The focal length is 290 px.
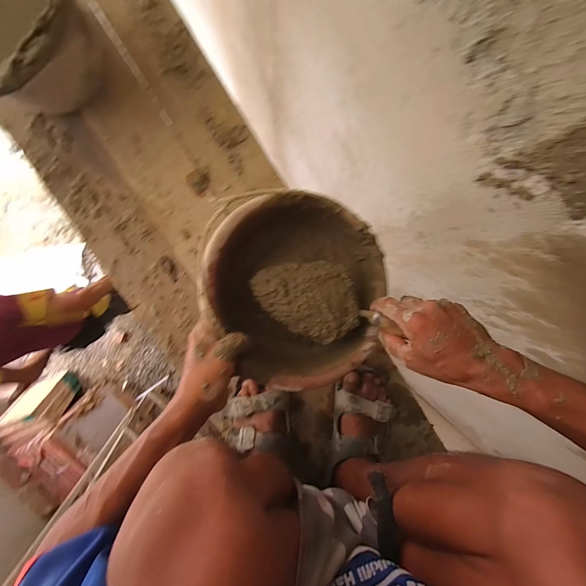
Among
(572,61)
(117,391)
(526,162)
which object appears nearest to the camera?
(572,61)

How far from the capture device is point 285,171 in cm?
194.8

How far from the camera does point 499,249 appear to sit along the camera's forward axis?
0.605 m

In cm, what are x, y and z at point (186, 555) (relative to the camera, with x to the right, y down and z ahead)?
(-5.4, 13.3, 14.8)

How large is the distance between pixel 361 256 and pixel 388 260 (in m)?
0.804

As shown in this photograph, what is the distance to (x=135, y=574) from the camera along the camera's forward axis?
151 millimetres

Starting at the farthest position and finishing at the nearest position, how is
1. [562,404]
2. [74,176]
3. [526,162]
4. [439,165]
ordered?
1. [439,165]
2. [74,176]
3. [526,162]
4. [562,404]

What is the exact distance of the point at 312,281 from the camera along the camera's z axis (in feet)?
1.198

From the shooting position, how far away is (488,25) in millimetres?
391

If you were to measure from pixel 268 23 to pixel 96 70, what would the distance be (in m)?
0.752

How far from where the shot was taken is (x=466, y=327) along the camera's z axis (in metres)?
0.300

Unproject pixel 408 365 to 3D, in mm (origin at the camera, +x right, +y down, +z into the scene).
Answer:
(127, 80, 321)

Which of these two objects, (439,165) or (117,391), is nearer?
(439,165)

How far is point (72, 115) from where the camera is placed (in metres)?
0.487

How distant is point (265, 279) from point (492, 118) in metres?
0.439

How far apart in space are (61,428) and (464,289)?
101.70 inches

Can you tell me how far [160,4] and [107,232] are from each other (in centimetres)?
38.6

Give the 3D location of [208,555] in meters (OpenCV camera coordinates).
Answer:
(-0.043, 0.134, 0.150)

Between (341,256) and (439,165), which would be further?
(439,165)

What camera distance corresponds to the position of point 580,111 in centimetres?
36.0

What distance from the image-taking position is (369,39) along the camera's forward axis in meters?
0.583

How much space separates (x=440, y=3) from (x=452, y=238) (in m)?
0.463

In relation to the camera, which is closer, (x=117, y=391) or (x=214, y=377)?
(x=214, y=377)
